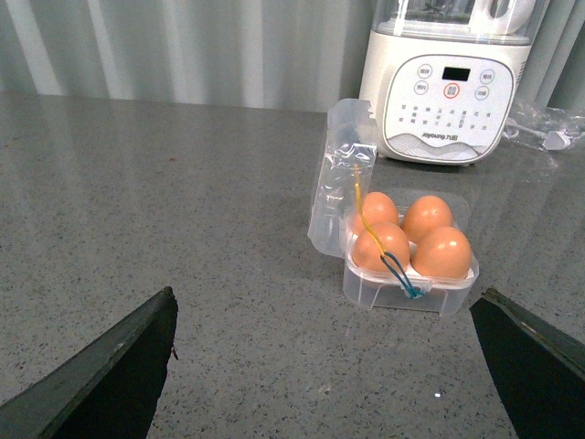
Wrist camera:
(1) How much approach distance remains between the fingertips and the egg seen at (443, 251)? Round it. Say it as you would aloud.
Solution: Fourteen centimetres
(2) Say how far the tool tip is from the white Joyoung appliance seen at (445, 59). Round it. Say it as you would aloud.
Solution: Forty-five centimetres
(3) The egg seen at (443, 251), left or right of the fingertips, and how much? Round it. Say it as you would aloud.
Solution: Ten centimetres right
